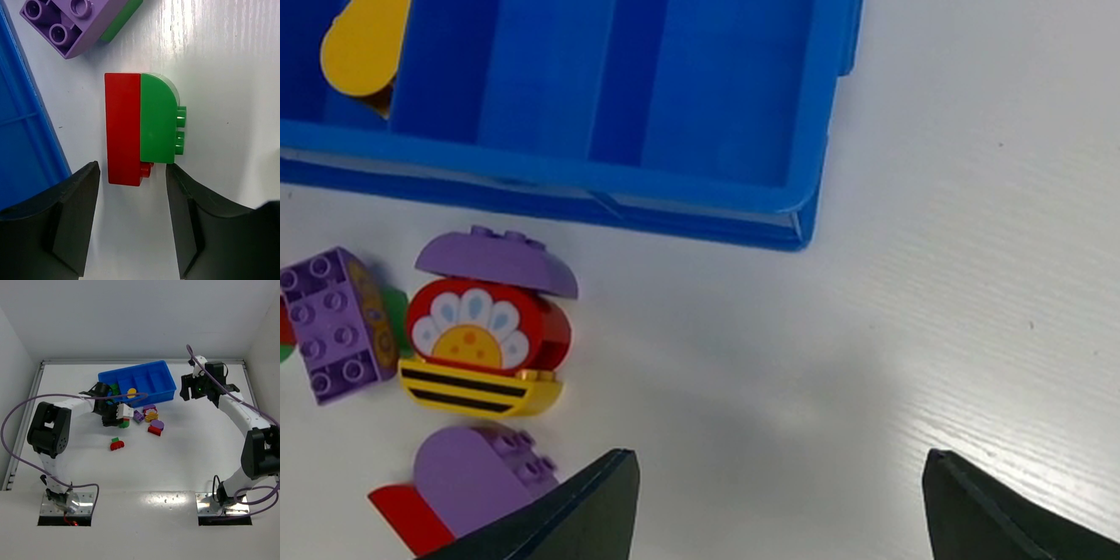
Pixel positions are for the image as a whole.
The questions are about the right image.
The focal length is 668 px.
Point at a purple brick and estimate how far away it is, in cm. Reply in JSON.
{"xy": [336, 320], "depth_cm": 28.6}
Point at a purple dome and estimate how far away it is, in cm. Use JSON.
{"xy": [474, 469], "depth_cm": 28.6}
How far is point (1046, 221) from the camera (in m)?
0.30
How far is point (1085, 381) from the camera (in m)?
0.30
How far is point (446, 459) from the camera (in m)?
0.29
